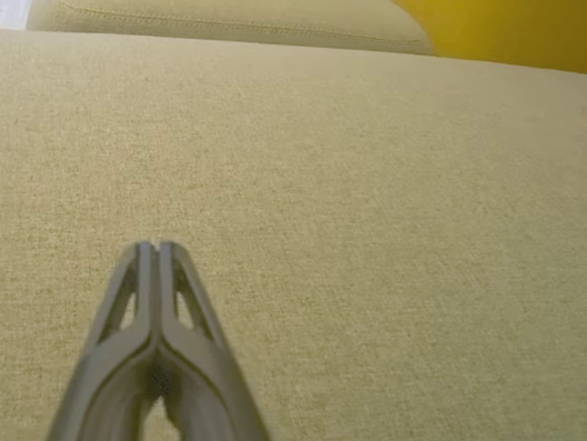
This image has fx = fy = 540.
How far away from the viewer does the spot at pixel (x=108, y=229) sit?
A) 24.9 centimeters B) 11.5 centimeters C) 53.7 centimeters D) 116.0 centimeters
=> A) 24.9 centimeters
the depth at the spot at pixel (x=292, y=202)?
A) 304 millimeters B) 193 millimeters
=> A) 304 millimeters
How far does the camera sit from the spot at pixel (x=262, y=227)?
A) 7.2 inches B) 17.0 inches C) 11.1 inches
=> C) 11.1 inches
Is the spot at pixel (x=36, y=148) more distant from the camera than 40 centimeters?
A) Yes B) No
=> B) No
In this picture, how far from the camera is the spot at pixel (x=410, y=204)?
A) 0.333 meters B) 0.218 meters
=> A) 0.333 meters
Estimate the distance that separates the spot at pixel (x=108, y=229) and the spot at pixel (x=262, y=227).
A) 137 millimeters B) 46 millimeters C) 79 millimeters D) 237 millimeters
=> C) 79 millimeters
